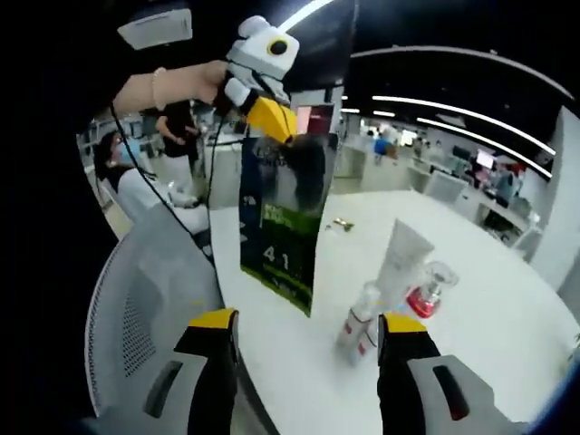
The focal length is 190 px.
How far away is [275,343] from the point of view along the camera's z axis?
0.24 metres

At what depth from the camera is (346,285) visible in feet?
1.17

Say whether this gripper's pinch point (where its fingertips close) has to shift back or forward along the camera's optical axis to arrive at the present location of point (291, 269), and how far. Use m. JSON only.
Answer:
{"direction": "forward", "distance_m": 0.054}

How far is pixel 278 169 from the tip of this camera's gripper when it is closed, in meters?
0.11

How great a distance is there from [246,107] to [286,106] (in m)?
0.05

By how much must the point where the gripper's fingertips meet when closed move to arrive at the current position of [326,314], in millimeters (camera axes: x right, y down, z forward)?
(31, 94, 167)

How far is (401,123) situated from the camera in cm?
412.3

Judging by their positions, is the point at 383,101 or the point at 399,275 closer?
the point at 399,275

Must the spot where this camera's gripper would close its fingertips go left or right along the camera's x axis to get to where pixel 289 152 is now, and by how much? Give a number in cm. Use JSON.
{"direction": "left", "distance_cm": 2.1}

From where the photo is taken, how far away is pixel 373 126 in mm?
4478

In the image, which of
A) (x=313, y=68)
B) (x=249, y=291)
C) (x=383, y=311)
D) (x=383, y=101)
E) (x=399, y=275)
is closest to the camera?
(x=383, y=311)

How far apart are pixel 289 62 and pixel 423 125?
5.42 m

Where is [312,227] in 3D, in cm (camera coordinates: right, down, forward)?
(0.9, 0.2, 15.5)

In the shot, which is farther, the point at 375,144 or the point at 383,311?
the point at 375,144

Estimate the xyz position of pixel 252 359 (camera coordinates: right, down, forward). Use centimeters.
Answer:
(-6.8, 18.6, 21.0)

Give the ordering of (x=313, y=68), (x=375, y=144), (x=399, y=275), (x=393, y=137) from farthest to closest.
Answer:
(x=393, y=137)
(x=375, y=144)
(x=313, y=68)
(x=399, y=275)

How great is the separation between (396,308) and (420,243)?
76 millimetres

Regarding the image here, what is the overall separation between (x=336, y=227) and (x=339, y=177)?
11.119 feet

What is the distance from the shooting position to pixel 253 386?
0.578ft

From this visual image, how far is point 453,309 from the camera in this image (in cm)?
28.6

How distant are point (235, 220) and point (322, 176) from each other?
0.45 metres

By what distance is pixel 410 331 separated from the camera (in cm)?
7.7

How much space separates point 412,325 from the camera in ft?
0.27

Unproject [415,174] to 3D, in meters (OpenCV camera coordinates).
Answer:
(1.546, -0.687, 2.198)

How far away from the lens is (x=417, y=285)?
175 mm

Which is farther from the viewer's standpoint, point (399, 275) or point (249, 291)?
point (249, 291)

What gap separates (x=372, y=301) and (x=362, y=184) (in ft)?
10.45
